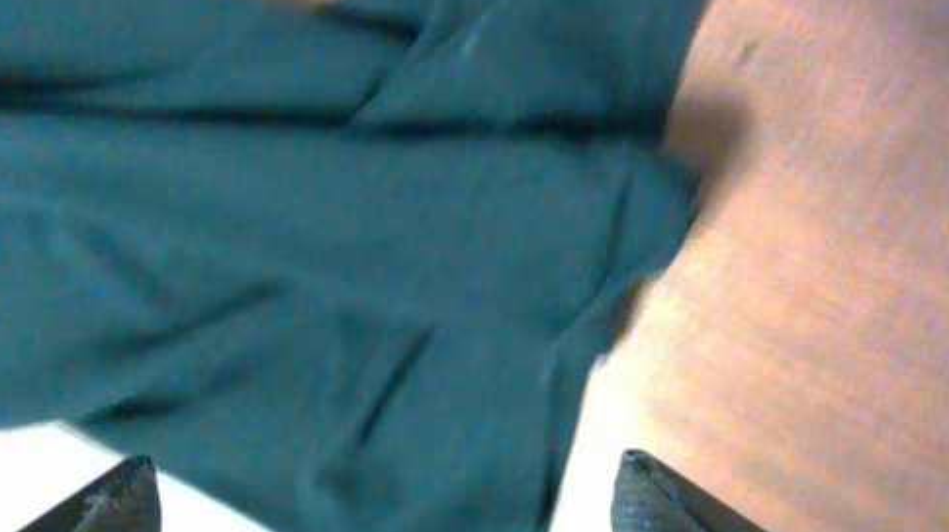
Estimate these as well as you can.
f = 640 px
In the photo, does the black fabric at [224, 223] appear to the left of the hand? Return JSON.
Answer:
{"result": true}
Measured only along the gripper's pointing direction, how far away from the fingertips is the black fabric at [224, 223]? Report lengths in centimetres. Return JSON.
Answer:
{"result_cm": 19.6}
